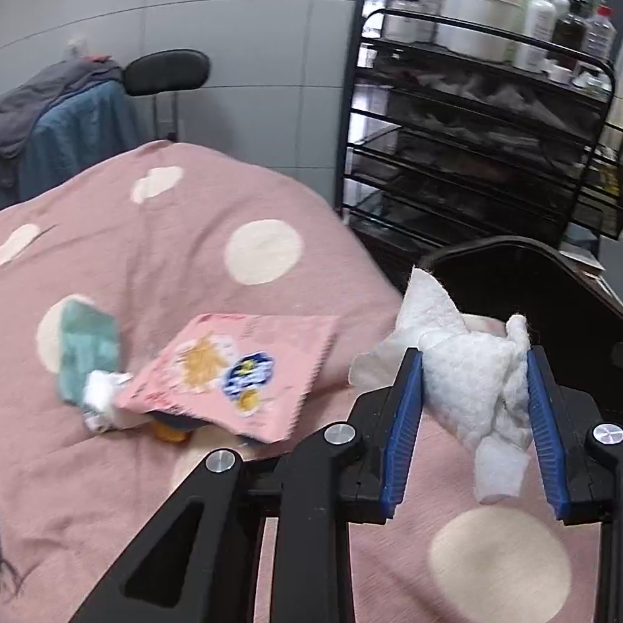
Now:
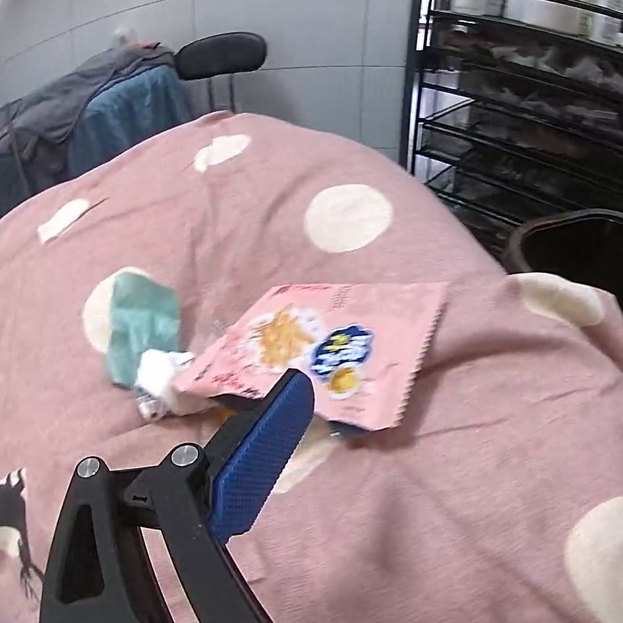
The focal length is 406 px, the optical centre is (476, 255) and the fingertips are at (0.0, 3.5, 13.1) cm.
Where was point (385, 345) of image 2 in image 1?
[283, 370]
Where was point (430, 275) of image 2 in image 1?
[329, 306]
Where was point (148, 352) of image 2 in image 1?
[92, 372]
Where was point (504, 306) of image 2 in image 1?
[389, 335]
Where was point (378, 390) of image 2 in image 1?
[275, 409]
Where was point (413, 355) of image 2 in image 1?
[304, 379]
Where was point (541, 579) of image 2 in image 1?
[405, 572]
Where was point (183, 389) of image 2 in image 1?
[122, 405]
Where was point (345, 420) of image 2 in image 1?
[248, 433]
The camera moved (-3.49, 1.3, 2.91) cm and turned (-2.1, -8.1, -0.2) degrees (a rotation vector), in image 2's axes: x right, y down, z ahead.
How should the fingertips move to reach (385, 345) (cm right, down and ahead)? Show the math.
Same point in image 1: (283, 370)
Lens distortion: too large to triangulate
Estimated depth: about 18.7 cm
Right of the camera: about -4.3 cm
Down from the camera: about 4.3 cm
From the fingertips = (right, down, depth) - fingertips = (-4.3, 4.3, 18.7) - (0.0, 3.5, 13.1) = (-4.3, 0.8, 5.6) cm
Would closing now pinch that exact spot? no
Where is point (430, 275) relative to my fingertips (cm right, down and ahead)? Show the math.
Same point in image 1: (329, 306)
Lens distortion: too large to triangulate
Estimated depth: about 25.2 cm
Right of the camera = (x - centre x) * depth / focal length = (430 - 476) * 25.2 / 406 = -2.9 cm
Down from the camera = (y - centre y) * depth / focal length = (275 - 255) * 25.2 / 406 = 1.2 cm
From the fingertips = (right, down, depth) - fingertips = (-2.9, 1.2, 25.2) - (0.0, 3.5, 13.1) = (-2.9, -2.3, 12.1) cm
Would closing now pinch that exact spot? no
